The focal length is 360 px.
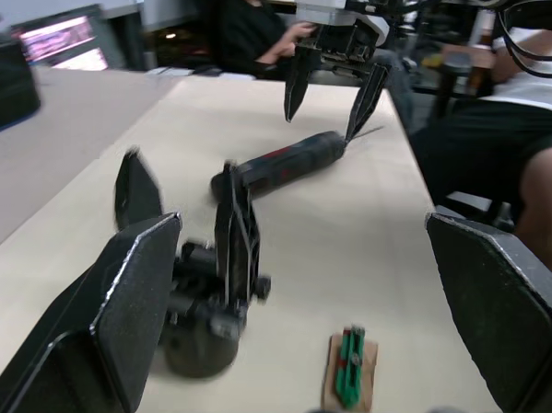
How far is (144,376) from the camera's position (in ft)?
0.244

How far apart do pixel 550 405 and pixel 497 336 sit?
0.013 m

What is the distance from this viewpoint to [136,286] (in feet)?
0.233

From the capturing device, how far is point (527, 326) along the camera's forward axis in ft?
0.210

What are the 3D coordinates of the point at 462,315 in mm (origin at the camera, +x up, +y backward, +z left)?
(-25, -84, -43)

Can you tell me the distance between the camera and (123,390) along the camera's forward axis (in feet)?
0.214

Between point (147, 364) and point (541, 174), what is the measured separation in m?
0.940

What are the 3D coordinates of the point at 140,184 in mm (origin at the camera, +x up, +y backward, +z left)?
(11, -179, 67)

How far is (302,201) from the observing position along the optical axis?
1.227ft

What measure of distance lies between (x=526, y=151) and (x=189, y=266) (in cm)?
93.0

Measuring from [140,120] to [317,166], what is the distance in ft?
0.967

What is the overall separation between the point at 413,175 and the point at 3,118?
0.545 meters

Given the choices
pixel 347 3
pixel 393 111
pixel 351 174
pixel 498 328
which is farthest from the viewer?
pixel 393 111

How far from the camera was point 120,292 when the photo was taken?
6.5 centimetres

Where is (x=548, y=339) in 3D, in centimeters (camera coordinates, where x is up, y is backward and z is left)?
(-2.2, -6.0, -4.6)

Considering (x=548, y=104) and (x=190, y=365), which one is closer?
(x=190, y=365)

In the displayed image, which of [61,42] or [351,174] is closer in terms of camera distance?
[351,174]

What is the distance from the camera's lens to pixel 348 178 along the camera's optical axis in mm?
414

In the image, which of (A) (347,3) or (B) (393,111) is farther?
(B) (393,111)

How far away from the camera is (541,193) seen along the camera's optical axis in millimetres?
784

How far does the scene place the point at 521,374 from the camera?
0.066 metres

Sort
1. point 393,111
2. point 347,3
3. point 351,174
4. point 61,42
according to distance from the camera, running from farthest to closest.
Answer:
point 61,42 > point 393,111 > point 351,174 > point 347,3

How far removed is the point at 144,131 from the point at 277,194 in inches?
9.63
